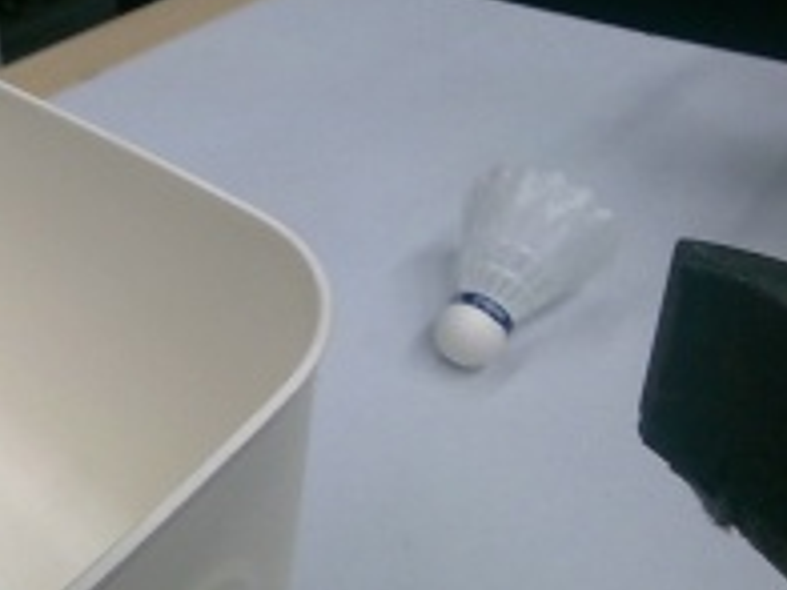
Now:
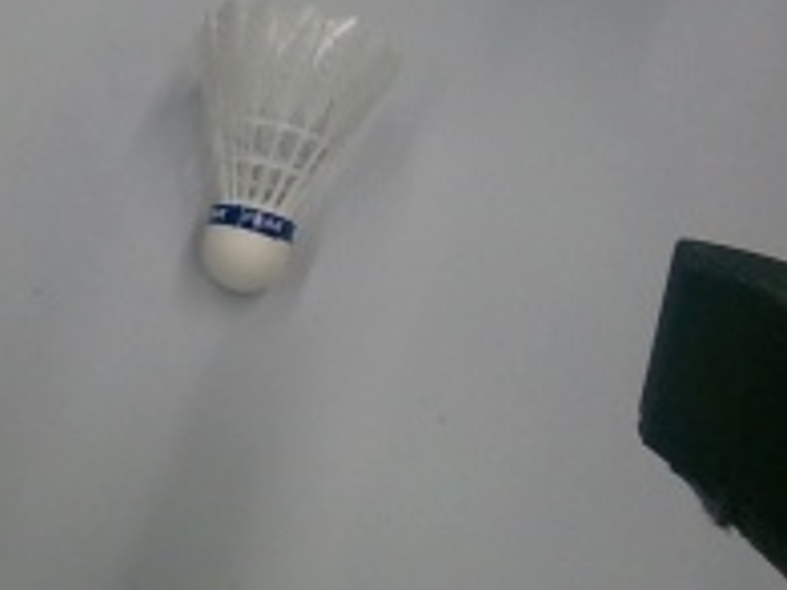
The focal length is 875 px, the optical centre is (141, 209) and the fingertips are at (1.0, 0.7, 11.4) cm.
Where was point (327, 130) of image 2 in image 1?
[554, 265]
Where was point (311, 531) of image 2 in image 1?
[486, 534]
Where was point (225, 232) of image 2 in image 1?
[462, 310]
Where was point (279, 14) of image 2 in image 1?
[535, 172]
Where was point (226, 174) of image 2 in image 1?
[469, 276]
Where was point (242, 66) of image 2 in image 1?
[500, 204]
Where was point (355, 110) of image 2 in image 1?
[579, 267]
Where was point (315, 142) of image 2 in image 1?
[542, 268]
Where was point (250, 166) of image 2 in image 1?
[490, 271]
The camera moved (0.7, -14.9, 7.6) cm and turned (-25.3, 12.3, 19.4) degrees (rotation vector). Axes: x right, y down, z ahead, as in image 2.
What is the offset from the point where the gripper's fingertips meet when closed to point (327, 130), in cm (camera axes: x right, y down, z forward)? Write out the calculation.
Same point in image 1: (554, 265)
Lens distortion: small
Without the rotation = (554, 265) rotated by (25.3, -12.3, -19.4) degrees = (301, -239)
Disparity in y = -239 - 130 = -369 px
Pixels from centre = -239 - 209 = -448 px
Depth = (focal length * move down - pixels from centre * move ahead) / disparity = (875 * (-14.9) - (-448) * 7.6) / (-369) = (-13037.5 - (-3404.8)) / (-369) = -9632.7 / (-369) = 26.1 cm
Right of the camera = (x - centre x) * depth / focal length = (327 - 141) * 26.1 / 875 = 5.5 cm
Down from the camera = (y - centre y) * depth / focal length = (130 - 209) * 26.1 / 875 = -2.4 cm
Offset = (right, down, depth) - fingertips = (5.5, -2.4, 26.1) - (1.0, 0.7, 11.4) = (4.5, -3.1, 14.7) cm
Between the fingers? no
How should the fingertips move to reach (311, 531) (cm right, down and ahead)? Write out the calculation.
Same point in image 1: (486, 534)
Lens distortion: small
Without the rotation = (486, 534) rotated by (25.3, -12.3, -19.4) degrees = (292, 43)
Disparity in y = 43 - 531 = -488 px
Pixels from centre = 43 - 209 = -166 px
Depth = (focal length * move down - pixels from centre * move ahead) / disparity = (875 * (-14.9) - (-166) * 7.6) / (-488) = (-13037.5 - (-1261.6)) / (-488) = -11775.9 / (-488) = 24.1 cm
Right of the camera = (x - centre x) * depth / focal length = (311 - 141) * 24.1 / 875 = 4.7 cm
Down from the camera = (y - centre y) * depth / focal length = (531 - 209) * 24.1 / 875 = 8.9 cm
Offset = (right, down, depth) - fingertips = (4.7, 8.9, 24.1) - (1.0, 0.7, 11.4) = (3.7, 8.2, 12.7) cm
Between the fingers? no
